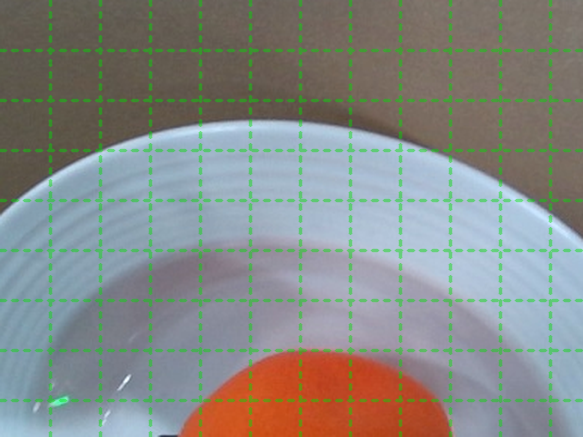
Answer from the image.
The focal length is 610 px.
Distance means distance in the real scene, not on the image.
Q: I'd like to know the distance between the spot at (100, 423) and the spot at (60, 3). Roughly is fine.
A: Roughly 12 centimetres.
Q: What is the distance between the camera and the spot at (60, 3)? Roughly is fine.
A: Roughly 17 centimetres.
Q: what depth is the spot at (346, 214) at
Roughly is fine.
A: Roughly 14 centimetres.
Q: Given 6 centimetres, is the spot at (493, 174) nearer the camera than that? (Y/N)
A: N.
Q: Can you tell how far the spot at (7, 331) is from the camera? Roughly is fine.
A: Roughly 17 centimetres.
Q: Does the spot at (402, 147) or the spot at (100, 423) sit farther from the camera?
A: The spot at (100, 423).
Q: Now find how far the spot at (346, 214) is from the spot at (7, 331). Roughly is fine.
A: Roughly 10 centimetres.
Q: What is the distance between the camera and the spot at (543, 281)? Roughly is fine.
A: Roughly 13 centimetres.
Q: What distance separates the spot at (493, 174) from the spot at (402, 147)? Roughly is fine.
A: Roughly 4 centimetres.
